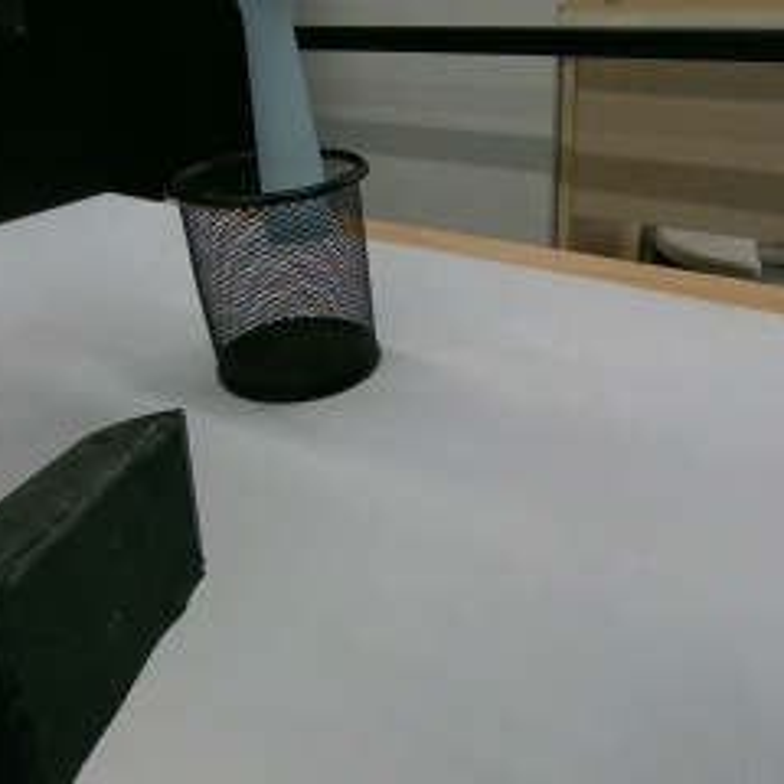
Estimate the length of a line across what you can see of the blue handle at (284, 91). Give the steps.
Physical size ≈ 2.5 cm
Endpoints: (251, 98), (306, 88)
Size in pixels = sqrt((306 - 251)^2 + (98 - 88)^2) = 56 px
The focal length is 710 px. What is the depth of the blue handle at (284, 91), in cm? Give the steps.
Distance from the camera = focal length * physical size / size in pixels = 710 * 2.5 / 56 = 31.7 cm
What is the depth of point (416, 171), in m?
1.68
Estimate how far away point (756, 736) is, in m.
0.18
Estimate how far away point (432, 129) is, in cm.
160.2
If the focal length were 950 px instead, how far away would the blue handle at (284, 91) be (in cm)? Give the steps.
Distance from the camera = focal length * physical size / size in pixels = 950 * 2.5 / 56 = 42.4 cm
